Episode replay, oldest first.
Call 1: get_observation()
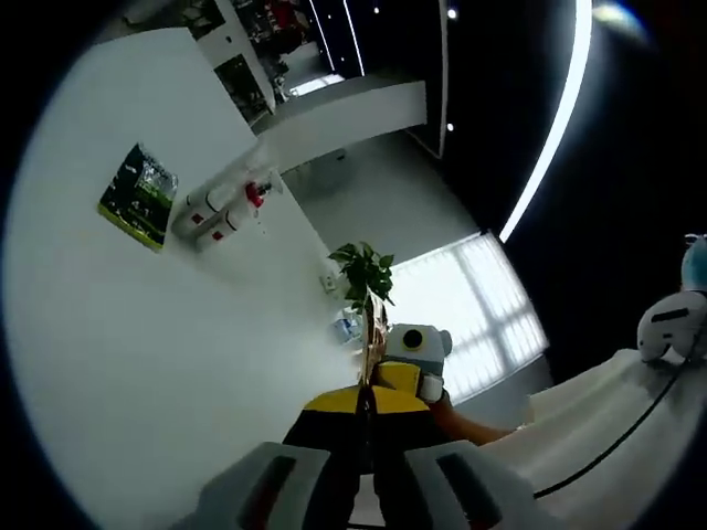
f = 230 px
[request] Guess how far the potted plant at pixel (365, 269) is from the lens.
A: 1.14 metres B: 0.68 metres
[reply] A: 1.14 metres
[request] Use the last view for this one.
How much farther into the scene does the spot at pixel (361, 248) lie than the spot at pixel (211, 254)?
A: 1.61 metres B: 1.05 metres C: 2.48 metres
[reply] C: 2.48 metres
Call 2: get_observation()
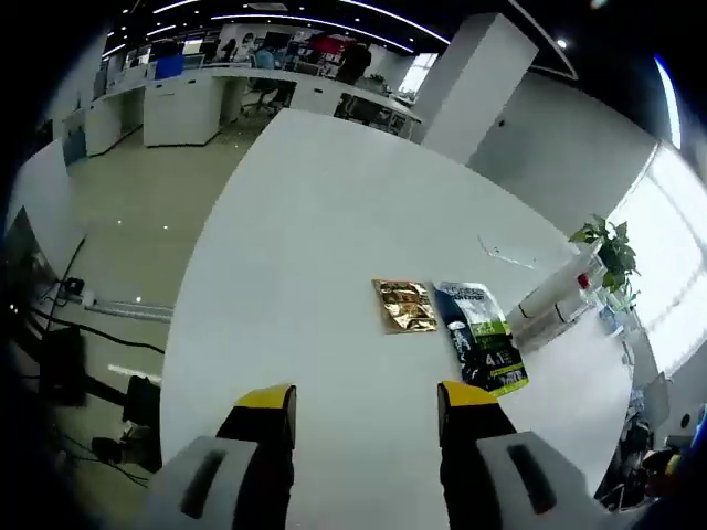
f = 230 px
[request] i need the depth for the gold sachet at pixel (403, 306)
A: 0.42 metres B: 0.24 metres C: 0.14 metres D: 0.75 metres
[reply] B: 0.24 metres
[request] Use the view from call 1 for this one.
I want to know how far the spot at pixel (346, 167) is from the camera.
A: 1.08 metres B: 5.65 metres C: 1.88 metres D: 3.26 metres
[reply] D: 3.26 metres
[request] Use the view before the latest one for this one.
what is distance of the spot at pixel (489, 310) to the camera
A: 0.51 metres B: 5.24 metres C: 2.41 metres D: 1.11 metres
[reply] C: 2.41 metres
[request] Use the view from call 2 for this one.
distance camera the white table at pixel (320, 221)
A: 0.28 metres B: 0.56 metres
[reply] A: 0.28 metres
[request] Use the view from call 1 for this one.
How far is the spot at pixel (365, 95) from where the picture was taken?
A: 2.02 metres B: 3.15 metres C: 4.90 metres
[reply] A: 2.02 metres
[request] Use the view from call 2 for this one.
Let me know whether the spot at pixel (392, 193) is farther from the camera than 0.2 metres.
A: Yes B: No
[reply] A: Yes
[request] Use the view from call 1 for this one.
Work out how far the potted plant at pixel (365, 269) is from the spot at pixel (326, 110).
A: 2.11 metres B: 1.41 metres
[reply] A: 2.11 metres
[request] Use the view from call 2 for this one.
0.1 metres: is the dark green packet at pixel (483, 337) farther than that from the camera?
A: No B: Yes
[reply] B: Yes
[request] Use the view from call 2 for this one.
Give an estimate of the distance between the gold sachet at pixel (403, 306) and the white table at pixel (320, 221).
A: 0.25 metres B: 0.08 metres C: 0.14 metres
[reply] C: 0.14 metres
